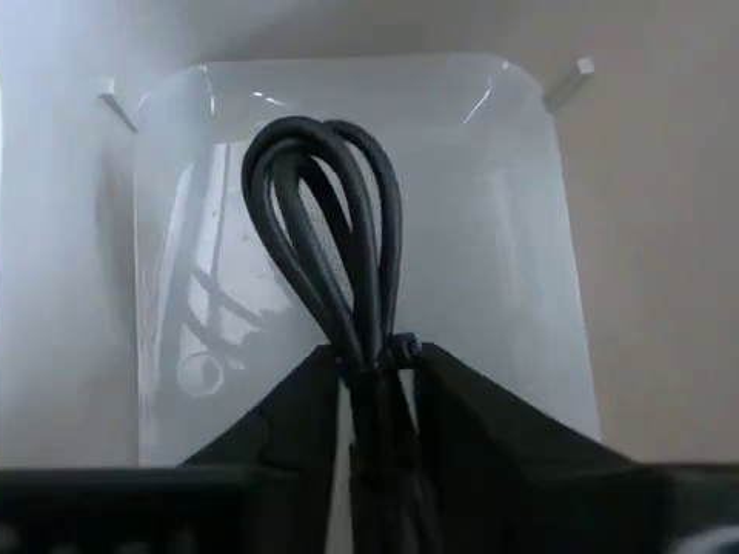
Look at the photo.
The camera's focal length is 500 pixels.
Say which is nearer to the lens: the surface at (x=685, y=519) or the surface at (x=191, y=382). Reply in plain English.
Comparing the surface at (x=685, y=519) with the surface at (x=191, y=382), the nearer to the camera is the surface at (x=685, y=519).
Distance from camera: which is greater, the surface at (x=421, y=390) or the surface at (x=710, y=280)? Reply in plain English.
Between the surface at (x=421, y=390) and the surface at (x=710, y=280), the one lying at greater depth is the surface at (x=710, y=280).
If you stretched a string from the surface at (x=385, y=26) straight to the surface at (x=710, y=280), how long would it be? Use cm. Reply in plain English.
The segment joining the surface at (x=385, y=26) and the surface at (x=710, y=280) has a length of 11.2 centimetres.
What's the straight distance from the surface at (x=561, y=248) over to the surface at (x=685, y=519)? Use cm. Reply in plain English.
As the crow flies, the surface at (x=561, y=248) to the surface at (x=685, y=519) is 10.8 centimetres.
